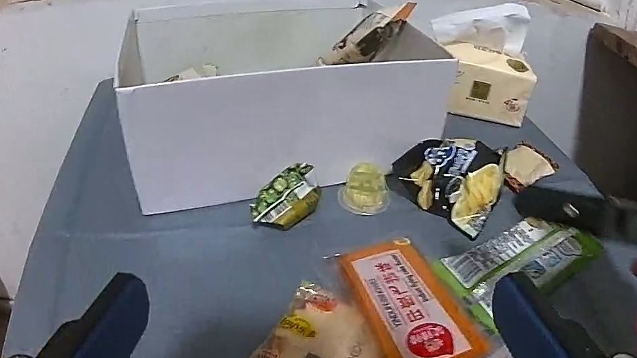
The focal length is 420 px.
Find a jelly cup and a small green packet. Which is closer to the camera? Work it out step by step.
Jelly cup: pixel (366, 190), depth ≈ 35.8 cm
Small green packet: pixel (286, 204), depth ≈ 32.4 cm
Comparison: 32.4 < 35.8
Closer: small green packet
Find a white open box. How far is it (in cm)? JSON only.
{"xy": [278, 126], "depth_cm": 32.3}
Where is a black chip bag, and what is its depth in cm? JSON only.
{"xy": [451, 177], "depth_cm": 35.2}
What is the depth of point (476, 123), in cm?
50.2
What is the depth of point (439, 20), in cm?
47.6
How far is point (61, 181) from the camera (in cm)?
35.3
